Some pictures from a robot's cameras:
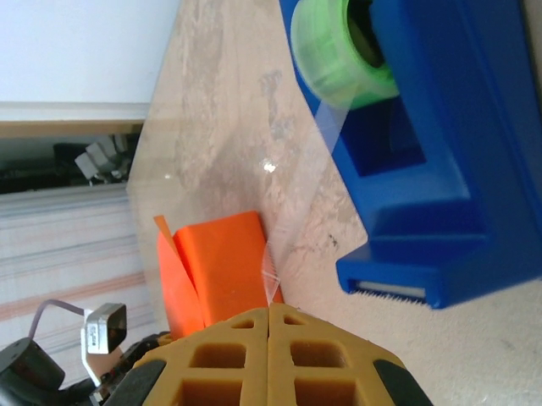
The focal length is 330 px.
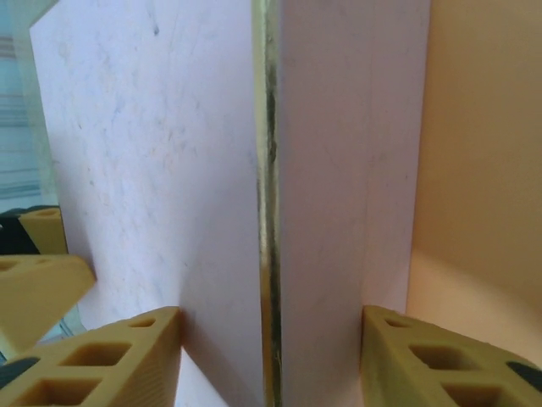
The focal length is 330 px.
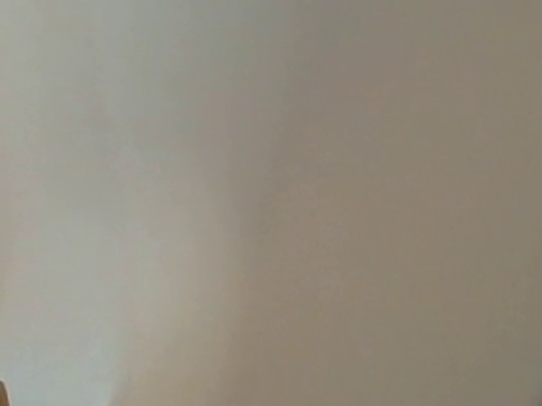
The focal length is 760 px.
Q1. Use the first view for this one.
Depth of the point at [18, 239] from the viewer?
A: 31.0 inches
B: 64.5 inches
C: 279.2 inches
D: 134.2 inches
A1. A: 31.0 inches

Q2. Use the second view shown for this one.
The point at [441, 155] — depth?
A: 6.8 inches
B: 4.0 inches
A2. B: 4.0 inches

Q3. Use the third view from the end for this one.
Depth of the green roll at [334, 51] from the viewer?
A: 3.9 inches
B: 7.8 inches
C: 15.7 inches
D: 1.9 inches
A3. A: 3.9 inches

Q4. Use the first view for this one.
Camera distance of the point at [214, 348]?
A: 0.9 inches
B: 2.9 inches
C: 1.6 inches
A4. B: 2.9 inches

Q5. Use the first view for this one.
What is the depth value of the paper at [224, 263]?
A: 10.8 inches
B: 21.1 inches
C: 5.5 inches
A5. A: 10.8 inches

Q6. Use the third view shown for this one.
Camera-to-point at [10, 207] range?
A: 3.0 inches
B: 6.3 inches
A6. B: 6.3 inches

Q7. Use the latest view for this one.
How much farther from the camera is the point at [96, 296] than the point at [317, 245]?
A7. 1.1 inches

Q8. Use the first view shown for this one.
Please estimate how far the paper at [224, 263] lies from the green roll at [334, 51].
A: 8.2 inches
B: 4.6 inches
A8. A: 8.2 inches

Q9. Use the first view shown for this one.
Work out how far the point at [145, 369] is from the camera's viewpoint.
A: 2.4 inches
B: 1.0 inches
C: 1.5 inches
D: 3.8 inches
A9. A: 2.4 inches

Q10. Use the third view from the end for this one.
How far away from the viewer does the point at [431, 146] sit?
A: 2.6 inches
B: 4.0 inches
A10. B: 4.0 inches

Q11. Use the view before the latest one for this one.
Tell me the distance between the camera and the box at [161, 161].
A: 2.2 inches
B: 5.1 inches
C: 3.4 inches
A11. C: 3.4 inches

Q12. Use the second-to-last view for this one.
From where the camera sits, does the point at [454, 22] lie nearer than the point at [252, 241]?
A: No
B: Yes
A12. A: No

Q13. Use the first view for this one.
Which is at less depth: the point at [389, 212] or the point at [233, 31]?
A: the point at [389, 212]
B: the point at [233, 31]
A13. A: the point at [389, 212]

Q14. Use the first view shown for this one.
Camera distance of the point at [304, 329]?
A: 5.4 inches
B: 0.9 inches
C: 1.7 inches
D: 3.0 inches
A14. D: 3.0 inches

